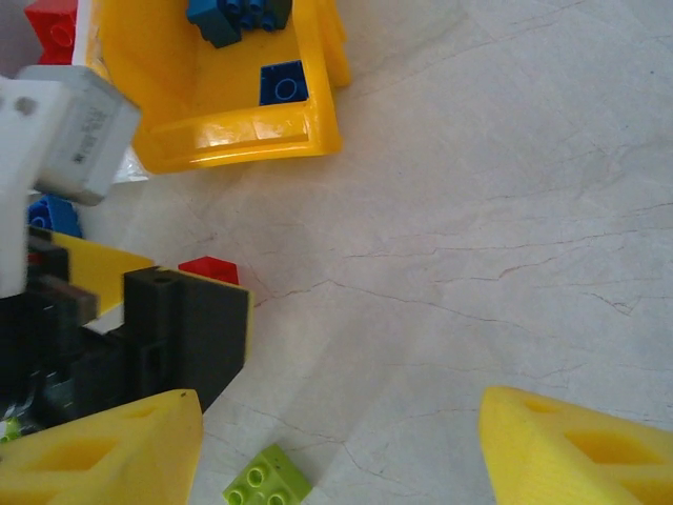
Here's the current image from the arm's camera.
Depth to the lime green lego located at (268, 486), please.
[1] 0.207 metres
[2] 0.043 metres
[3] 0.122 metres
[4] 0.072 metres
1
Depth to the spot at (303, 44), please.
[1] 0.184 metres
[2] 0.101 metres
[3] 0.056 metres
1
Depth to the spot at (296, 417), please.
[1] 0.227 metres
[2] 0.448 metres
1
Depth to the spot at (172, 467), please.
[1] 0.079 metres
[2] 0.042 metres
1
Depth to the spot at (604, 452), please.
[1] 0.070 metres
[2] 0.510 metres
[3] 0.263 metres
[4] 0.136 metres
1
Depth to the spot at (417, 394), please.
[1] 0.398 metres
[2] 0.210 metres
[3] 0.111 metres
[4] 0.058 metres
2
